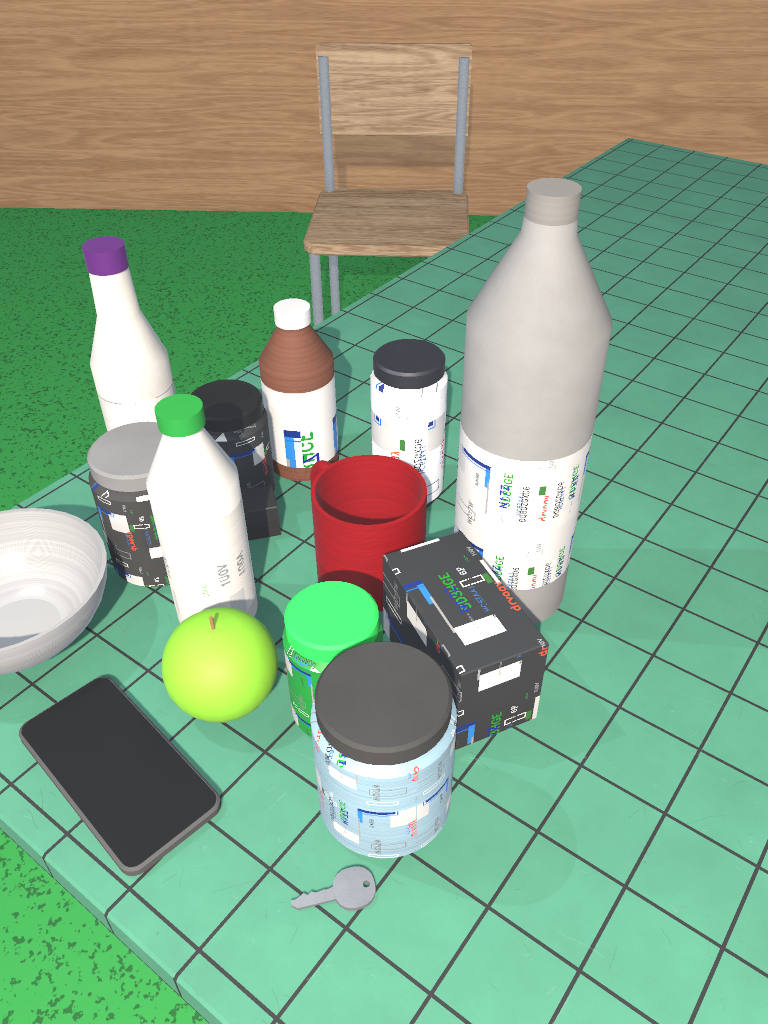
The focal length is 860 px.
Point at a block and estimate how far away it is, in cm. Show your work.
Position in the image: (260, 512)
Edges: (257, 486), (265, 537)
Size in the image = √((265 − 257)² + (537 − 486)²) = 52 px
Physical size ≈ 4.3 cm
Distance from the camera = focal length × physical size ÷ size in the image = 860 × 4.3 ÷ 52 = 71.1 cm
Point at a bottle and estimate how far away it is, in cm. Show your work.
Position in the image: (199, 513)
Edges: (153, 514), (241, 500)
Size in the image = √((241 − 153)² + (514 − 500)²) = 89 px
Physical size ≈ 5.8 cm
Distance from the camera = focal length × physical size ÷ size in the image = 860 × 5.8 ÷ 89 = 56.0 cm
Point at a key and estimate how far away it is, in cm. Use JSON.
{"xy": [342, 891], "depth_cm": 48.5}
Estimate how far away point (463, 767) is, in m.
0.55
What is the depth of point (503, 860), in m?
0.50
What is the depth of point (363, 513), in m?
0.70
